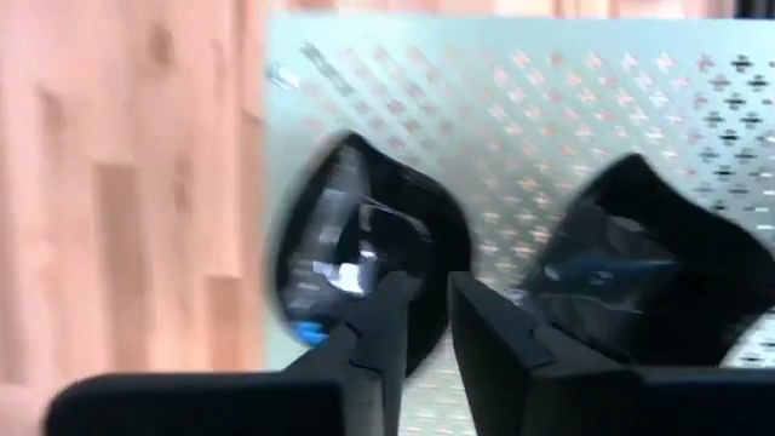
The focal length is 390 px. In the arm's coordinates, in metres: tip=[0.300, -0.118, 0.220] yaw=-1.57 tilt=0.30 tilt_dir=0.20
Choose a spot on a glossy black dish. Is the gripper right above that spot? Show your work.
Glossy black dish: at (362, 236)
Going straight down, the gripper lands at: (429, 256)
Error right in the image ≈ -0.027 m
Error up in the image ≈ 0.008 m
Image right, in the arm's axes = (cos(yaw), sin(yaw)) = (cos(-1.57), sin(-1.57)) = (0.001, -1.000)
Image up, in the arm's axes = (-sin(yaw), cos(yaw)) = (1.000, 0.001)
Move = error right × image right + error up × image up = -0.027 × (0.001, -1.000) + 0.008 × (1.000, 0.001) = (0.008, 0.027) m
New position = tip + move = (0.300, -0.118) + (0.008, 0.027) = (0.308, -0.091) m
Distance to move = √(0.008² + 0.027²) = 0.028 m
Lined up (within 0.02 m)? 0.028 ≥ 0.02, so no
